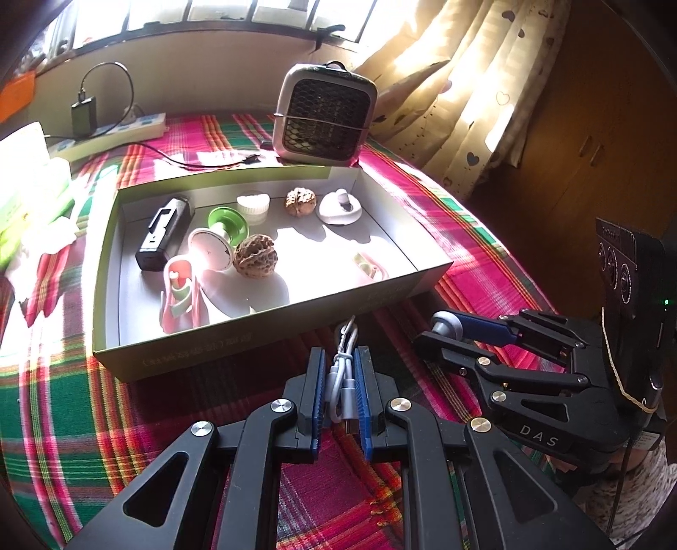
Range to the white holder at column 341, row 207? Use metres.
0.225 m

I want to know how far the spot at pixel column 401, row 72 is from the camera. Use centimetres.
45.0 cm

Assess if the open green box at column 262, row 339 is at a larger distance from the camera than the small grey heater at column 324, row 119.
no

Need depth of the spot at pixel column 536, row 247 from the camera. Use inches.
30.1 in

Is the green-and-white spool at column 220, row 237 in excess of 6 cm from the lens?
yes

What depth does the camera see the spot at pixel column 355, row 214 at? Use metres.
0.227 m

